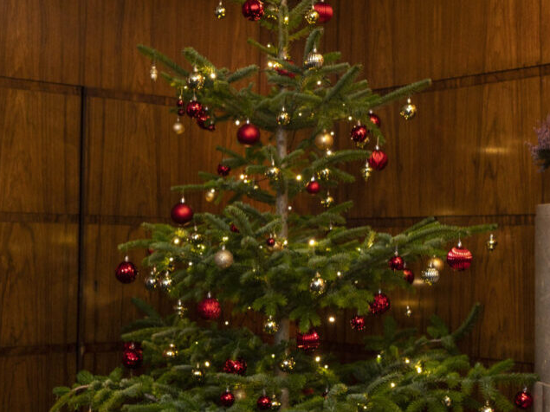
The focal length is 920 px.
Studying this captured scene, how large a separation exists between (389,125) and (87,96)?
4.39 ft

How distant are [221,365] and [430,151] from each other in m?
1.34

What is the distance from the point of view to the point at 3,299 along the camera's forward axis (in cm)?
371

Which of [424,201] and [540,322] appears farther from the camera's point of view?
[424,201]

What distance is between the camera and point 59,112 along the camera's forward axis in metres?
3.89

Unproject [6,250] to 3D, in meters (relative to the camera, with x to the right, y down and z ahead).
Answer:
(-1.09, 0.18, 3.73)

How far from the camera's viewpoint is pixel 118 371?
329cm

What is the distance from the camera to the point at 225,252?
2901mm

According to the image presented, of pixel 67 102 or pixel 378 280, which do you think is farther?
pixel 67 102

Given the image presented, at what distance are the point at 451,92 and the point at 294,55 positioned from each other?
0.91m

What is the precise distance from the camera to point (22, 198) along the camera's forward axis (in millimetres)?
3779

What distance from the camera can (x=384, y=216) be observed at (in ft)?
13.5

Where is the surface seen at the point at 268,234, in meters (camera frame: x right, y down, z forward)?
(-0.02, 0.11, 3.41)

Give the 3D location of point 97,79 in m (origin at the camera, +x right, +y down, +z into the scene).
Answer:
(-0.77, -0.55, 3.98)

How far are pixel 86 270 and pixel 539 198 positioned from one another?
74.5 inches

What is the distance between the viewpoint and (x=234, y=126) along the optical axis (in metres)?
4.39

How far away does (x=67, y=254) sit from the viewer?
3.89 meters

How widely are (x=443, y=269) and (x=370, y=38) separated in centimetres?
112

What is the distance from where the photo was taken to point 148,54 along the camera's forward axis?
3162 mm

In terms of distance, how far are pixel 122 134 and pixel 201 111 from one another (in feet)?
3.43

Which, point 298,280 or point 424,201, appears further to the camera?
point 424,201
